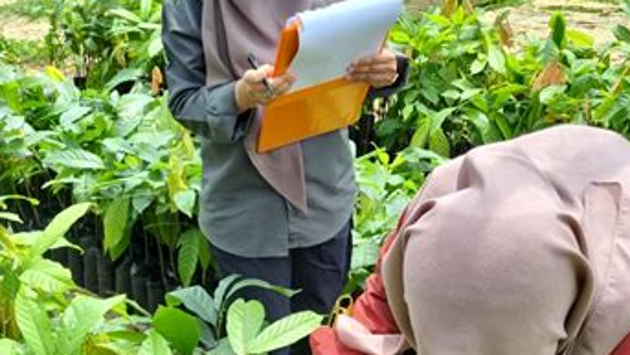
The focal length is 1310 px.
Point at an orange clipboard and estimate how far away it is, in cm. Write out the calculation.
Pixel: (307, 103)
Edge pixels: (261, 151), (338, 78)
Size in pixels = √((338 − 261)² + (151 − 78)²) = 106 px
True size ≈ 19.7 cm
Distance = focal length × true size / size in pixels = 1310 × 19.7 / 106 = 243.5 cm
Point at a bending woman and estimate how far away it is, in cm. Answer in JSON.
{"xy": [531, 343], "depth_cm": 139.5}
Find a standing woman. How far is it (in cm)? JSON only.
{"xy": [245, 32], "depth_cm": 244.0}
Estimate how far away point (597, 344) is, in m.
1.453
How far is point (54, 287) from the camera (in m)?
2.064
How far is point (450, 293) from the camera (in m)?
1.383
